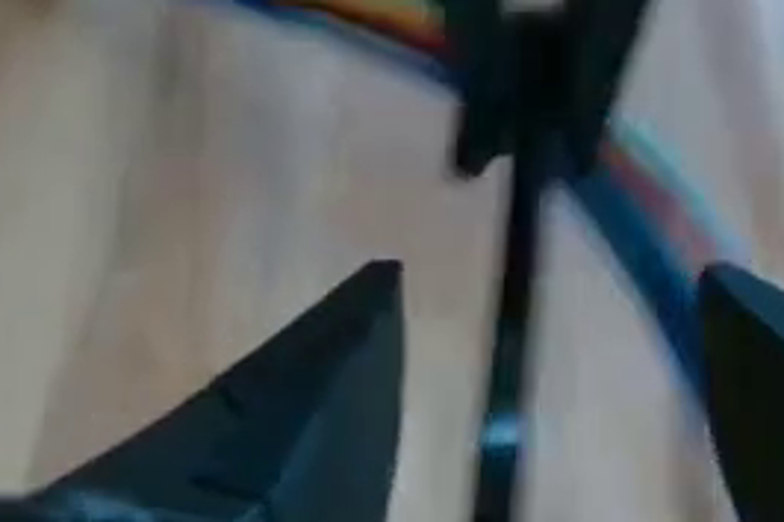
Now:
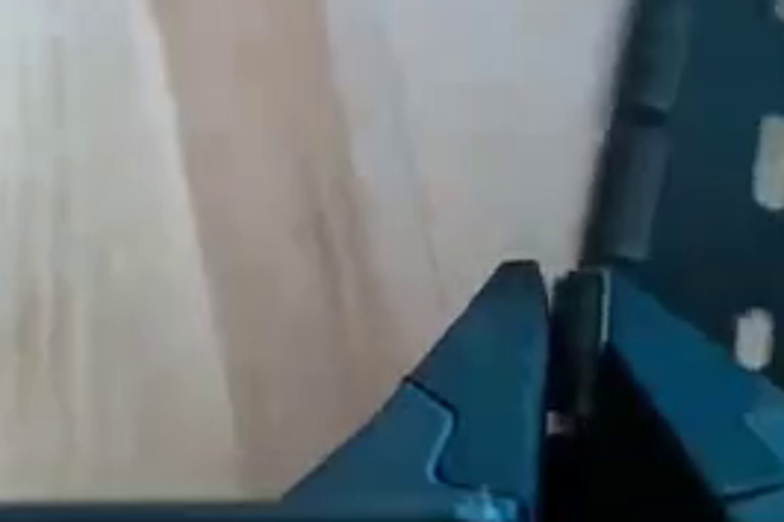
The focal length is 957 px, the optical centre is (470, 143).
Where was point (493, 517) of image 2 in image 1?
on the gripper
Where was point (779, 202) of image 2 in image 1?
out of view
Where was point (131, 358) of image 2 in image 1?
out of view
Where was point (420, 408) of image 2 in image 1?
on the gripper
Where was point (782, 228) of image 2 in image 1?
out of view
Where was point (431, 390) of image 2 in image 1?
on the gripper
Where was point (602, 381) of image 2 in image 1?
on the gripper
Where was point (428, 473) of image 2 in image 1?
on the gripper
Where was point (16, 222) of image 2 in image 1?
out of view
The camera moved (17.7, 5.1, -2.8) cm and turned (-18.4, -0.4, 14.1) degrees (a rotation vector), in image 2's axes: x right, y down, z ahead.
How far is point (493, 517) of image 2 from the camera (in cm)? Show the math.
Match in image 1: it moves with the camera, so can't triangulate
Depth by eye ≈ 3.5 cm
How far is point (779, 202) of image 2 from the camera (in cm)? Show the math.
Match in image 1: out of view, so can't triangulate
Depth by eye ≈ 14.9 cm
